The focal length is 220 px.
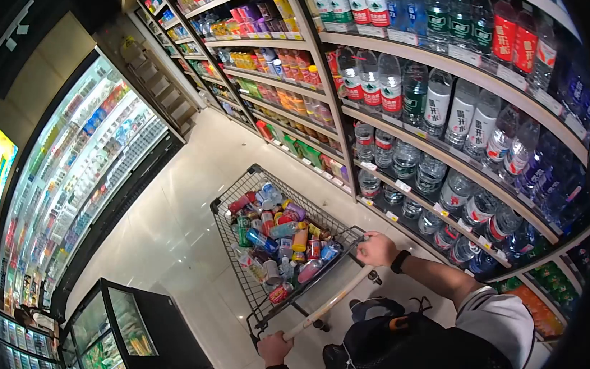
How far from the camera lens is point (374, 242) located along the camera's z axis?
574mm

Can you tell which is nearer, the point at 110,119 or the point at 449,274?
the point at 449,274

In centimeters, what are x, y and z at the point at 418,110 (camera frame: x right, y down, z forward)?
(45.4, -25.2, 67.8)

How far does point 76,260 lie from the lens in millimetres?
1871

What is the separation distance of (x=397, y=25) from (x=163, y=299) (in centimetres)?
230.7

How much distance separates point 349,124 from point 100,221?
10.204 feet

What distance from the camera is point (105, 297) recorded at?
906mm

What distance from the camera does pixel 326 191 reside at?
1.743 meters

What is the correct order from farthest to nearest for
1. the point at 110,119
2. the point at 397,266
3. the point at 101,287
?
the point at 110,119 > the point at 101,287 > the point at 397,266

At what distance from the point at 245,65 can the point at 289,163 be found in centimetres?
94.4

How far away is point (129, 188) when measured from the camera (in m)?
2.138

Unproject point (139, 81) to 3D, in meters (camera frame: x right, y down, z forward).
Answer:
(-1.857, -1.231, 1.965)

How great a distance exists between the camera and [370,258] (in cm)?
55.5

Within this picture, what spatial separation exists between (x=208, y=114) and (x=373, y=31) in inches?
105.23

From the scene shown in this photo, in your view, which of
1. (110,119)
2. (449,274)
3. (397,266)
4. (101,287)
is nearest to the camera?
(449,274)

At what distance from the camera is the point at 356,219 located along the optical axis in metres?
1.783

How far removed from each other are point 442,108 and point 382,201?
0.940 meters

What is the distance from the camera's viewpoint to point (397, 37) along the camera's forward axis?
1.537ft

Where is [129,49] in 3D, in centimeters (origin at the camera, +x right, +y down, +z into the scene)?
(-195.6, -160.8, 170.9)

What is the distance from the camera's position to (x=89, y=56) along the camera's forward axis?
1176 mm

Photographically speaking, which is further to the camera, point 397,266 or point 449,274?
point 397,266

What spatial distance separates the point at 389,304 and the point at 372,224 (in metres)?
1.276
